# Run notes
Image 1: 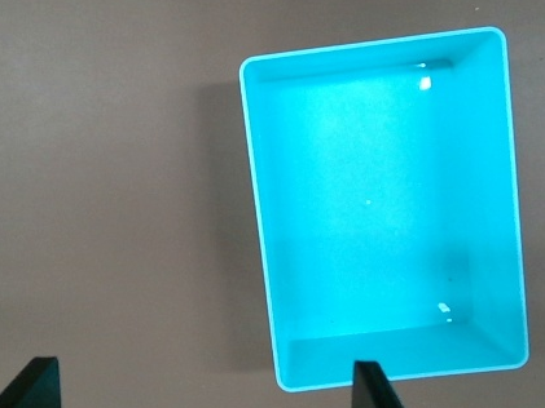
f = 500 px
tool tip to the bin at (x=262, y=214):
12.7 inches.
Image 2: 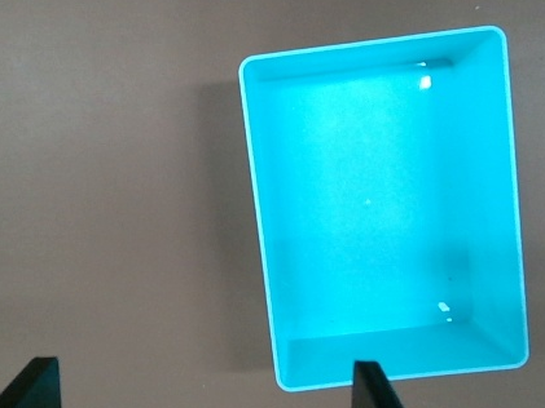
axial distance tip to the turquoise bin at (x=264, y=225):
12.8 inches.
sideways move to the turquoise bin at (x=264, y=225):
1.3 inches right.
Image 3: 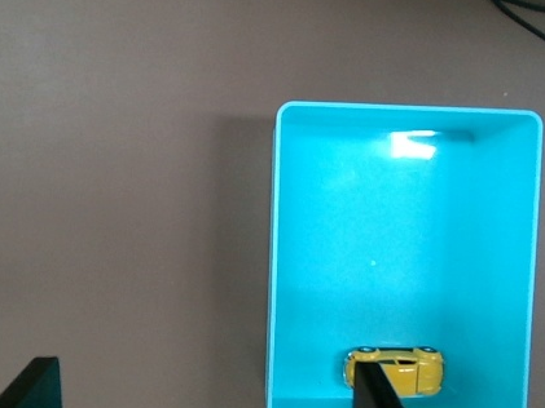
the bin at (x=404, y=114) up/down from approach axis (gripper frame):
3.7 inches up.
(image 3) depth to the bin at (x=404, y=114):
17.9 inches.
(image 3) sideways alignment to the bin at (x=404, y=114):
6.3 inches right.
